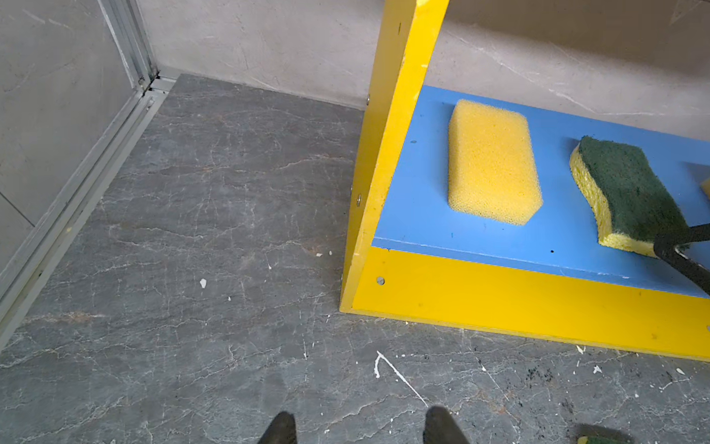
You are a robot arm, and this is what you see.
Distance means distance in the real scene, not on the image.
Q1. What is the Euclidean distance between point (x=5, y=263) and point (x=410, y=350)?
A1. 47.4 centimetres

Q2. What is the Euclidean distance between point (x=219, y=200) and point (x=189, y=185)?
A2. 4.4 centimetres

Q3. What is the Euclidean distance between point (x=414, y=185) and point (x=128, y=381)?
A3. 30.9 centimetres

Q4. Looking at this photo, what's the depth of point (x=189, y=185)?
A4. 44.2 centimetres

Q5. depth from camera for point (x=414, y=185)
A5. 29.8 centimetres

Q6. Which of point (x=5, y=263) or point (x=128, y=381) is the shorter distance from the camera?
A6. point (x=128, y=381)

Q7. Need to know the nearer one: point (x=219, y=200) or point (x=410, y=350).
A7. point (x=410, y=350)

Q8. Along the viewing direction, how far away is point (x=423, y=321)?
A8. 37.7 centimetres

